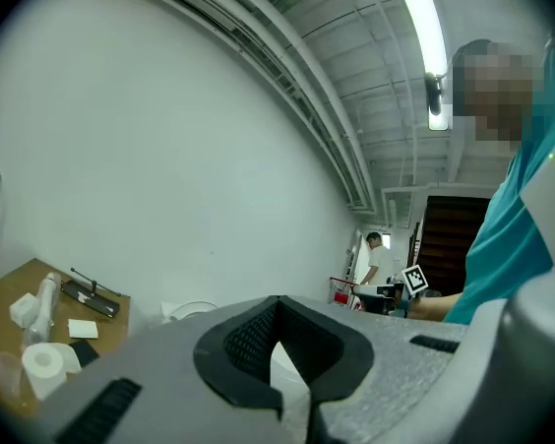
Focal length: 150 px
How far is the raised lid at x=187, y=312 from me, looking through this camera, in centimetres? About 58.3 centimeters
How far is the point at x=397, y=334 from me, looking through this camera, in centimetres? About 4.6 centimeters
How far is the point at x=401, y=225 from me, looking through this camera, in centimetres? About 292.3 centimeters
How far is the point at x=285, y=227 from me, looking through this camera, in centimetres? About 140.6 centimeters
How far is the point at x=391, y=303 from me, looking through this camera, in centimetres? About 27.9 centimeters
